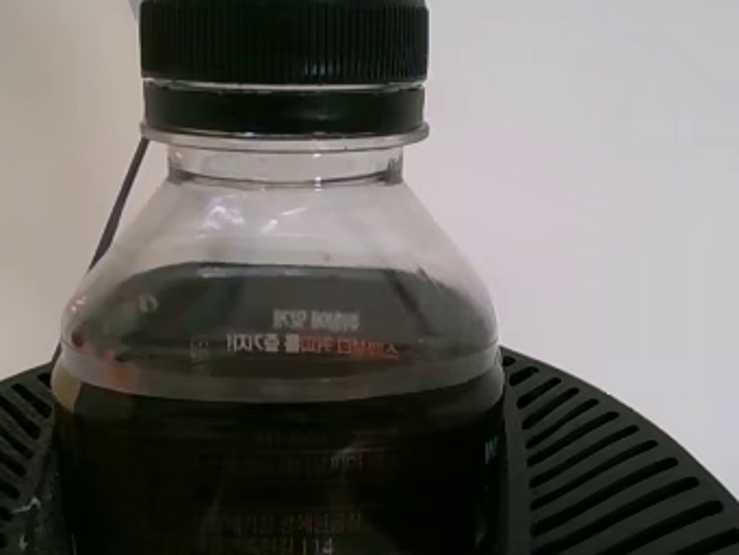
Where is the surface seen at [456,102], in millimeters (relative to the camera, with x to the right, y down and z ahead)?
(63, -128, 642)

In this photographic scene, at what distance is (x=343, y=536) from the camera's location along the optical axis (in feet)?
0.309

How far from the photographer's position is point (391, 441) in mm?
95

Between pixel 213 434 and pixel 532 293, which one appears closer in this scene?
pixel 213 434

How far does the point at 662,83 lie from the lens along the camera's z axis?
0.592m

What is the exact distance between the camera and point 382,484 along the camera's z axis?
95 mm

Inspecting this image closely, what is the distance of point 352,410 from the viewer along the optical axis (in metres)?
0.093

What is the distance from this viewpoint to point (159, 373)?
3.71 inches

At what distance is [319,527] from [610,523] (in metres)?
0.032

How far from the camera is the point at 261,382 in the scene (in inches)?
3.65

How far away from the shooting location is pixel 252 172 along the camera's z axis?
4.11 inches

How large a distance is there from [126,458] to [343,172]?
0.043 meters

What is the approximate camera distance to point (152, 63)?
104 mm

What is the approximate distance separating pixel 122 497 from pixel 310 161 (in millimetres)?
46

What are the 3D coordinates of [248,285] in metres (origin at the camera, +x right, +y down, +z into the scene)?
(-0.014, 0.001, 0.098)

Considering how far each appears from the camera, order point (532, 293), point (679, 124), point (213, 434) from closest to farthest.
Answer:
point (213, 434)
point (679, 124)
point (532, 293)

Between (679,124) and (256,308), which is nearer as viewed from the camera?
(256,308)

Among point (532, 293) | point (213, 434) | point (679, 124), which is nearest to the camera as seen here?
point (213, 434)

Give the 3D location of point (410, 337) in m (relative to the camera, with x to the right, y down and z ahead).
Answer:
(0.005, 0.007, 0.099)

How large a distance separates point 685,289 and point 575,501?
2.430ft

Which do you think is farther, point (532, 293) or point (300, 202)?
point (532, 293)

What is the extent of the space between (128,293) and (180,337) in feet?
0.034
